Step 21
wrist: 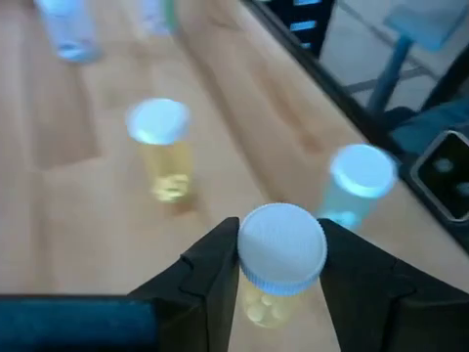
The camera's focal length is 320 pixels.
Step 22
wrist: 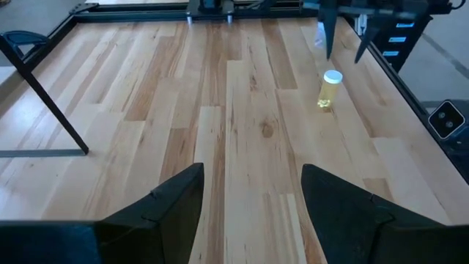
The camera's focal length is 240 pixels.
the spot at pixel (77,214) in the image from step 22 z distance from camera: 29 centimetres.
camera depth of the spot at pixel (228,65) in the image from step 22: 50 centimetres.
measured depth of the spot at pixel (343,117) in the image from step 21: 25 centimetres.
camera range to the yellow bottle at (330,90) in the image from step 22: 38 centimetres.
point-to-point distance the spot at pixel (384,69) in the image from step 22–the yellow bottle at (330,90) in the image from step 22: 19 centimetres.
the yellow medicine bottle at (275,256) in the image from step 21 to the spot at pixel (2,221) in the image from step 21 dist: 18 centimetres.
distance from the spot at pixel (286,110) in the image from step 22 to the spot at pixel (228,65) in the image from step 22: 17 centimetres.
